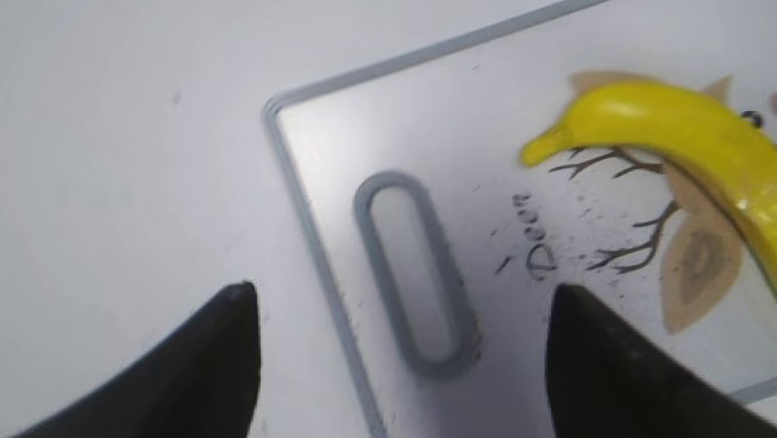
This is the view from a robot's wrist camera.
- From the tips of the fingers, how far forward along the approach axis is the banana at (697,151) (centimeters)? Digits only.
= 18.4
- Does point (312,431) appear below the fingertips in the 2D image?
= yes
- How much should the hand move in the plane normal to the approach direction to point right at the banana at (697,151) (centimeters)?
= right: 14.1 / down: 2.8
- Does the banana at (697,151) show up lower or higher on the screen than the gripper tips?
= higher
